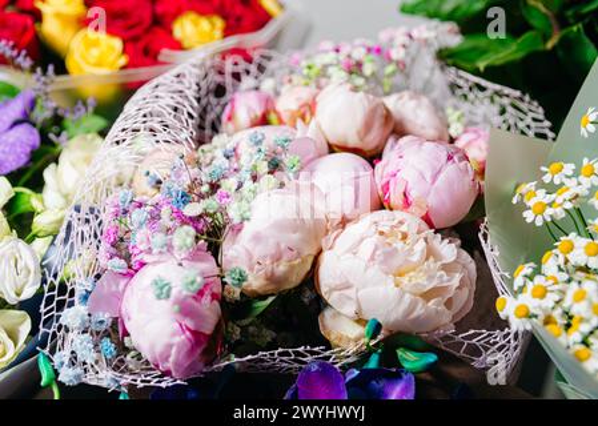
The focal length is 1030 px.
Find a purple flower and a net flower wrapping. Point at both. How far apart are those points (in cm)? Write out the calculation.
Purple flower: pixel (352, 384), depth: about 61.1 cm
Net flower wrapping: pixel (173, 159), depth: about 68.4 cm
Difference in the image plane: about 17.9 cm
Depth difference = 68.4 - 61.1 = 7.3 cm
Total distance = sqrt(difference in the image plane^2 + depth difference^2) = sqrt(17.9^2 + 7.3^2) = 19.3 cm
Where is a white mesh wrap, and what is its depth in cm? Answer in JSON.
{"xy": [193, 124], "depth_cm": 78.1}
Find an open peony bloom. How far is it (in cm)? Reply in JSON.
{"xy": [396, 274], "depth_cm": 61.7}
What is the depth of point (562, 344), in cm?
57.8
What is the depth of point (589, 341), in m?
0.59
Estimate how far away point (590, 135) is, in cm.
68.7
